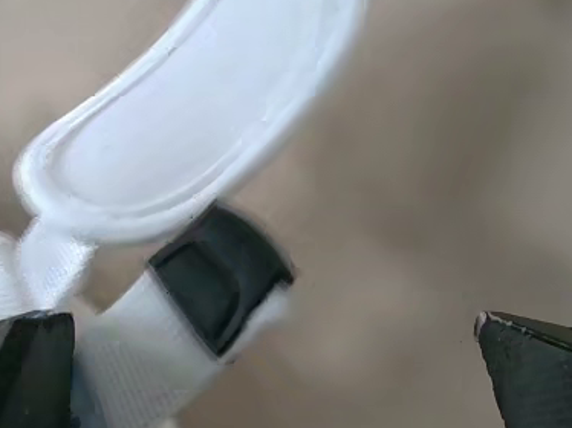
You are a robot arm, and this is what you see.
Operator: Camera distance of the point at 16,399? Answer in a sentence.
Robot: The distance between the lens and the point at 16,399 is 6.5 cm.
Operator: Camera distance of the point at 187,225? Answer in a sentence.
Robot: The distance between the lens and the point at 187,225 is 9.7 cm.
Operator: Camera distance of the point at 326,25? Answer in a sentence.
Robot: The distance between the lens and the point at 326,25 is 10.7 cm.
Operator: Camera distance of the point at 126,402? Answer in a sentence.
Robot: The distance between the lens and the point at 126,402 is 8.7 cm.
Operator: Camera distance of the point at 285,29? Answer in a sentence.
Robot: The distance between the lens and the point at 285,29 is 11.1 cm.
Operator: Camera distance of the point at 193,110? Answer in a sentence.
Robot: The distance between the lens and the point at 193,110 is 11.2 cm.
